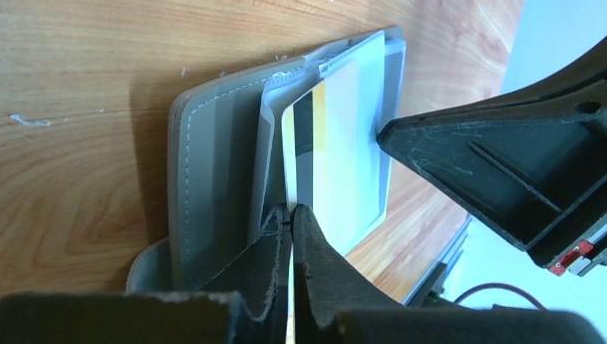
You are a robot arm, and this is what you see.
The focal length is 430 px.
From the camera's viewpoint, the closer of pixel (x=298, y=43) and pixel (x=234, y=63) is pixel (x=234, y=63).
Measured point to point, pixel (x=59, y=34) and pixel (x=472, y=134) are 157 millimetres apart.
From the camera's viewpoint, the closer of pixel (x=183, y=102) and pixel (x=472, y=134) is pixel (x=183, y=102).
